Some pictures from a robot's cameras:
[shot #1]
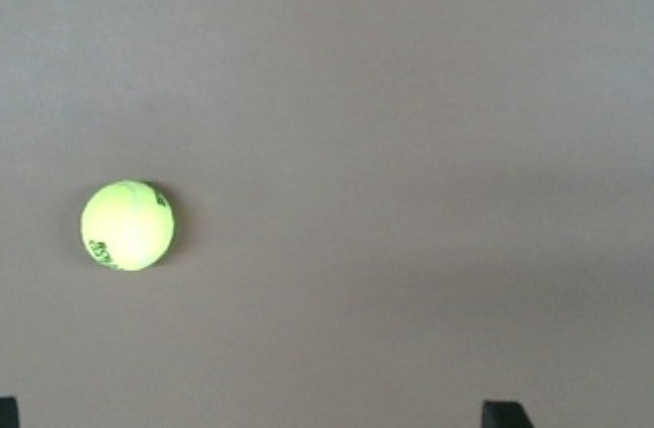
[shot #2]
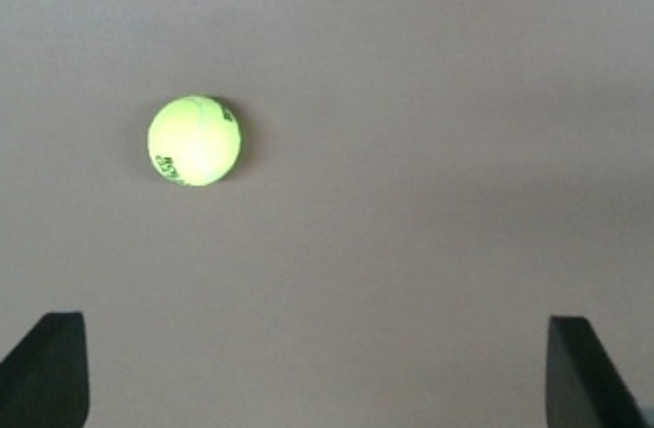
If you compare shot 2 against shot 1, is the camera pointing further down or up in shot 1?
up

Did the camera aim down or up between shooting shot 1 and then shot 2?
down

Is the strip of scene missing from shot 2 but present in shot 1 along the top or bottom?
top

